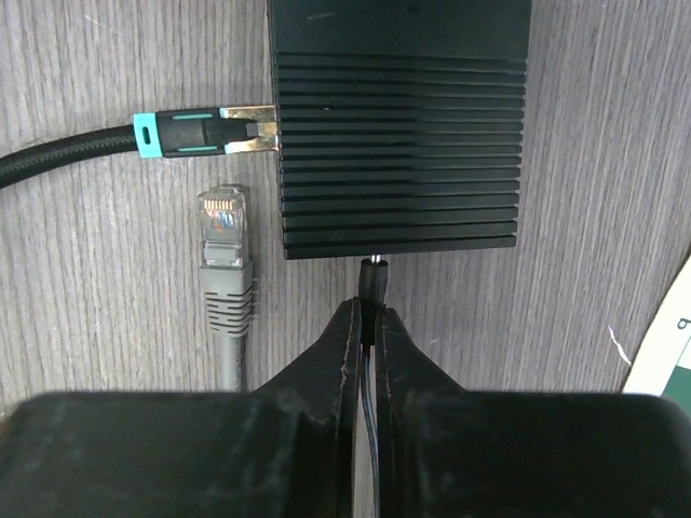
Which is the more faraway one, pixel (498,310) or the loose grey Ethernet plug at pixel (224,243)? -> The farther one is pixel (498,310).
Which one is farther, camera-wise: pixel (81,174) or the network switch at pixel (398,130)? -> It's pixel (81,174).
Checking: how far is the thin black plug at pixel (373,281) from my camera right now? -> Roughly 132 millimeters.
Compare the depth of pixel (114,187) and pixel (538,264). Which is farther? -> That's pixel (538,264).
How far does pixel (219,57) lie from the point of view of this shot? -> Looks like 132 millimeters.
